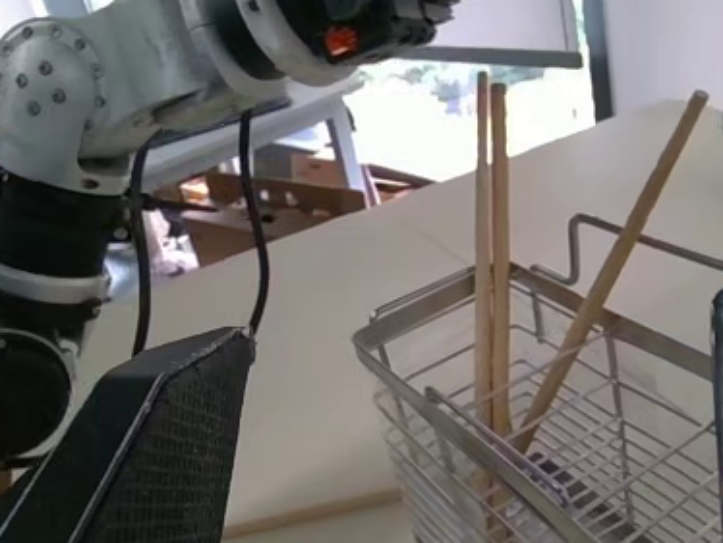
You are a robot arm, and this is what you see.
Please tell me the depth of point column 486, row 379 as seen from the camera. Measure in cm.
Around 33.0 cm.
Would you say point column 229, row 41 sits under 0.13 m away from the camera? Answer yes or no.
no
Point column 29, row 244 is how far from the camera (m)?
Approximately 0.314 m.
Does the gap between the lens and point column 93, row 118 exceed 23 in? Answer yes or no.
no
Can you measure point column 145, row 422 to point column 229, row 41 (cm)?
~23.1 cm
